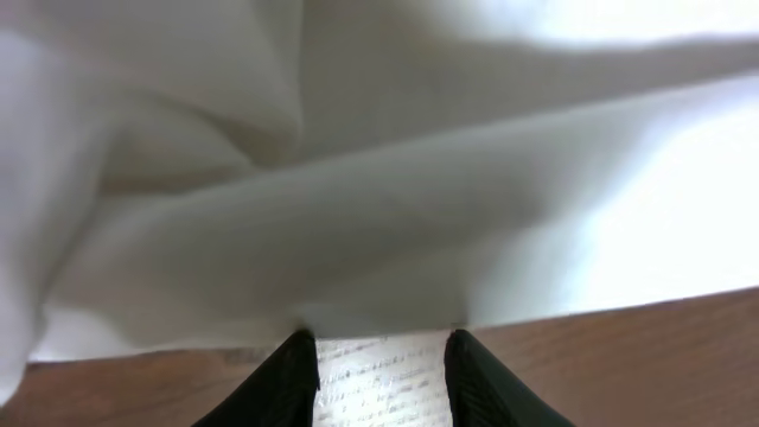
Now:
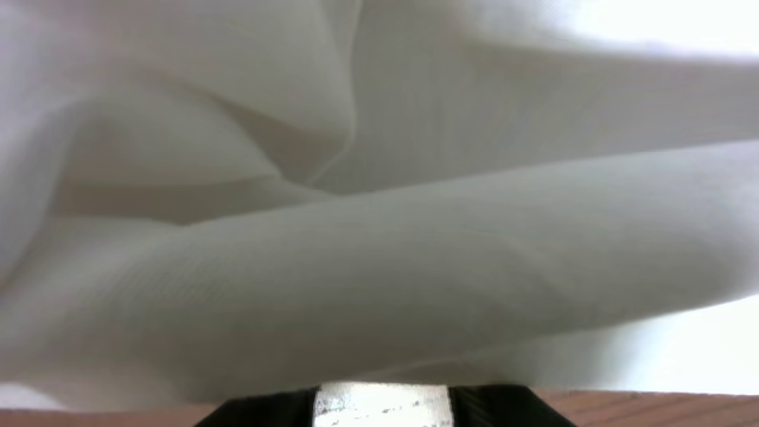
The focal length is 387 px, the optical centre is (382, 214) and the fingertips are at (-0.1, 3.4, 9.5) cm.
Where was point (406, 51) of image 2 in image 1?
[350, 47]
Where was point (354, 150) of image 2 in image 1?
[302, 139]
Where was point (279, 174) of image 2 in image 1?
[248, 161]
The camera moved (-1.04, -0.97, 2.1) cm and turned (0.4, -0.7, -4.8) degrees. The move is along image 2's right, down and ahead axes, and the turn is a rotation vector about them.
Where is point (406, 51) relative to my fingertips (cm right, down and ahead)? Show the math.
Match in image 1: (350, 47)
Lens distortion: small
With the camera's turn undone = (350, 47) rotated by (-0.4, 0.7, 4.8) degrees = (369, 48)
Shift in x = 369 - 406 = -37 px
Pixels from centre = 369 - 382 = -13 px
Depth = (focal length * move right - pixels from centre * move ahead) / shift = (387 * (-1.04) - (-13) * 2.1) / (-37) = (-402.48 - (-27.3)) / (-37) = -375.18 / (-37) = 10.1 cm
Right of the camera = (x - centre x) * depth / focal length = (406 - 382) * 10.1 / 387 = 0.6 cm
Down from the camera = (y - centre y) * depth / focal length = (51 - 214) * 10.1 / 387 = -4.3 cm
From the fingertips = (right, down, depth) - fingertips = (0.6, -4.3, 10.1) - (-0.1, 3.4, 9.5) = (0.7, -7.7, 0.6) cm
If I closed now, would that point be between the fingertips? no
